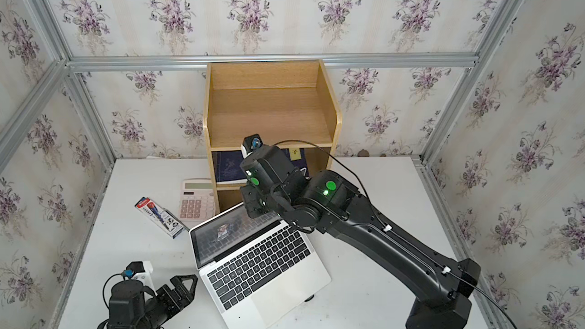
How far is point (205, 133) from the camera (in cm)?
76.5
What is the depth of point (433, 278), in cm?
44.1
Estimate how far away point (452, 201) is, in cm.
115.7
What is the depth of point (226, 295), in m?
0.821
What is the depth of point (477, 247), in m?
1.022
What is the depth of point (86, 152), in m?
1.113
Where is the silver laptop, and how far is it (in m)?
(254, 272), 0.857 m
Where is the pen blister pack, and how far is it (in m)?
(162, 217), 1.043 m
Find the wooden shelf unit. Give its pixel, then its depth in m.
(293, 106), 0.918 m
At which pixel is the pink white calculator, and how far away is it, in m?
(197, 198), 1.075 m
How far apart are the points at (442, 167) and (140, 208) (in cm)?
106.8
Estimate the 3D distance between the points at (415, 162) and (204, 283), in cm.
89.8
